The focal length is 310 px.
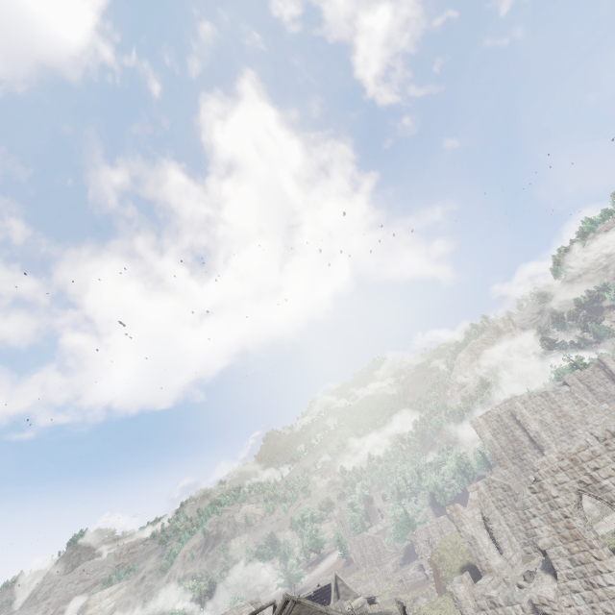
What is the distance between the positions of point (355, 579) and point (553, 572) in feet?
220

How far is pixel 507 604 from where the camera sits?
18031 mm

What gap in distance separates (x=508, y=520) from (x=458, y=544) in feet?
19.2

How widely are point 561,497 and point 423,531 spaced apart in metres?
37.2

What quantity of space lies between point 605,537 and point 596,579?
31.1 ft

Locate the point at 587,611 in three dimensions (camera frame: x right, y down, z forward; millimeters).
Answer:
(14241, 15462, 15633)

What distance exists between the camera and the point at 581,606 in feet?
51.9

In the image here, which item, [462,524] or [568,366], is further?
[568,366]

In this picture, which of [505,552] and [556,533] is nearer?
[556,533]

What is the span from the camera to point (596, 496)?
16094 mm

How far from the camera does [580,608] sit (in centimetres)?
1582

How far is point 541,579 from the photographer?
57.3 ft

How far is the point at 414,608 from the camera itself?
96.4 feet

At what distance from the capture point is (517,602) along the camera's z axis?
58.2 feet

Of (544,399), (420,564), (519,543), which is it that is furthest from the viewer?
(420,564)

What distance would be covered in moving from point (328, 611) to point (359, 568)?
69552mm

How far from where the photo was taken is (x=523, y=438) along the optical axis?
3494 centimetres

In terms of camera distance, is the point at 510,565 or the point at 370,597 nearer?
the point at 510,565

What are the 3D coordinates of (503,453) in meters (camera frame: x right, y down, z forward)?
(22.83, 17.00, 35.91)

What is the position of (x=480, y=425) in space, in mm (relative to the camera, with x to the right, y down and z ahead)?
(21452, 14559, 38031)

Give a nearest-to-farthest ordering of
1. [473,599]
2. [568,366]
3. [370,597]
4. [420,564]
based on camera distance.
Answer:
1. [473,599]
2. [370,597]
3. [568,366]
4. [420,564]

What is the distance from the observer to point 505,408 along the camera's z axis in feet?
120

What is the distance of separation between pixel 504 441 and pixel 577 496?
22065 mm
